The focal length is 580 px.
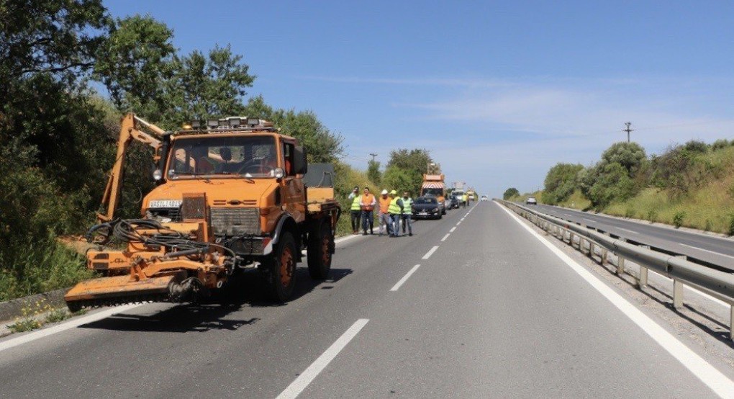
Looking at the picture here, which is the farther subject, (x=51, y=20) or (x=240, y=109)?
(x=240, y=109)

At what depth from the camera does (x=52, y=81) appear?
14.3 metres

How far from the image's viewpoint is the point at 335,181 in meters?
39.3

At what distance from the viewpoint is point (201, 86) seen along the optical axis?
2358cm

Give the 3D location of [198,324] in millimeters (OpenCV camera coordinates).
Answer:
(-2035, 1506, 7039)

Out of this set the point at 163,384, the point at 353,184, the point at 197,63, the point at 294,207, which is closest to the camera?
the point at 163,384

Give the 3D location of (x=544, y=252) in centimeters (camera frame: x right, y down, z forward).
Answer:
(475, 142, 1563)

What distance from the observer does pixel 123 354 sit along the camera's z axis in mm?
5695

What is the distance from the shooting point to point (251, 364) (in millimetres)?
5359

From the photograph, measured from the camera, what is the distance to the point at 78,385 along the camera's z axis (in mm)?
4770

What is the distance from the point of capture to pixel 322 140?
142 feet

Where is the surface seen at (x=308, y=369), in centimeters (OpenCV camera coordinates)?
(-52, 152, 522)

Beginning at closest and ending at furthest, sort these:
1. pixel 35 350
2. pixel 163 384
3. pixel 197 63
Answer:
1. pixel 163 384
2. pixel 35 350
3. pixel 197 63

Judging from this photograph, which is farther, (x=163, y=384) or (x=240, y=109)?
(x=240, y=109)

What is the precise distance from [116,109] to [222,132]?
1374cm

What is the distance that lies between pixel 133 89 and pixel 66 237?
699 centimetres

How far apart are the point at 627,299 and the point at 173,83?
19430 mm

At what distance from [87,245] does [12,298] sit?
14.6 feet

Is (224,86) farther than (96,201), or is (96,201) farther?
(224,86)

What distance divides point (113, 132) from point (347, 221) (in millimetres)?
13202

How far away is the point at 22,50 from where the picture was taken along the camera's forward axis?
14.1 metres

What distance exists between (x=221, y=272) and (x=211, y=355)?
5.36ft

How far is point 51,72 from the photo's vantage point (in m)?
15.1
